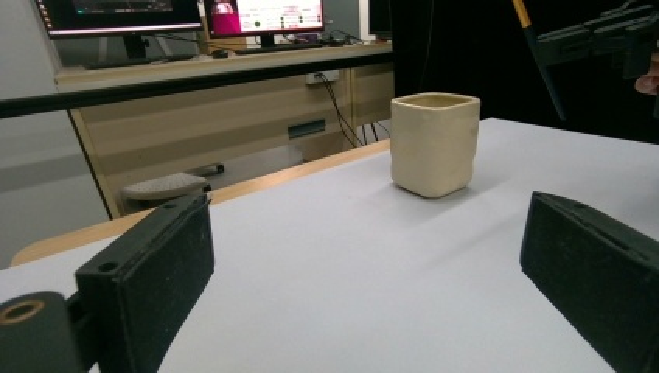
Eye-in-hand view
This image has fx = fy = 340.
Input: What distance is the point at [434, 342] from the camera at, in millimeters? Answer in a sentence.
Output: From the lens, the point at [434, 342] is about 217 mm away.
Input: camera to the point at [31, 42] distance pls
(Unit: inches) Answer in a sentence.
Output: The distance between the lens and the point at [31, 42] is 38.8 in.
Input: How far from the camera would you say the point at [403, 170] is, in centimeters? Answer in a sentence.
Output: Seen from the camera, the point at [403, 170] lies at a depth of 40.4 cm.
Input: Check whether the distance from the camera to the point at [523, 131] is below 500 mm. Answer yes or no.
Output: no
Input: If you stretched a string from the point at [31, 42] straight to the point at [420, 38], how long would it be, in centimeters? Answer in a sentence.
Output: The point at [31, 42] and the point at [420, 38] sit about 127.8 cm from each other.
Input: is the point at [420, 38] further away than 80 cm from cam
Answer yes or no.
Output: yes
